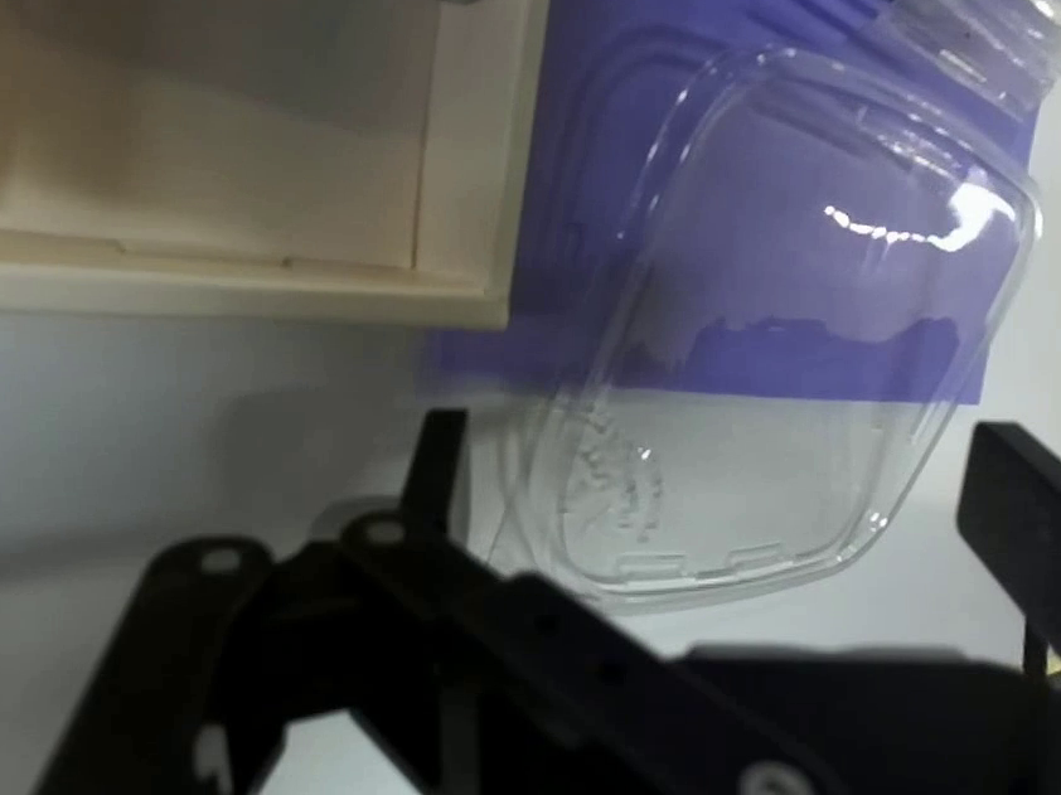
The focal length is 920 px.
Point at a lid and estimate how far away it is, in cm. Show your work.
Location: (793, 305)
Opposite edges: (646, 604), (897, 88)
Size in the image = √((897 - 646)² + (604 - 88)²) = 574 px
True size ≈ 17.3 cm
Depth = focal length · true size / size in the image = 920 · 17.3 / 574 = 27.7 cm
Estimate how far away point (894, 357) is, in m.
0.314
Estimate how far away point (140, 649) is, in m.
0.093
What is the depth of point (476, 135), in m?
0.168
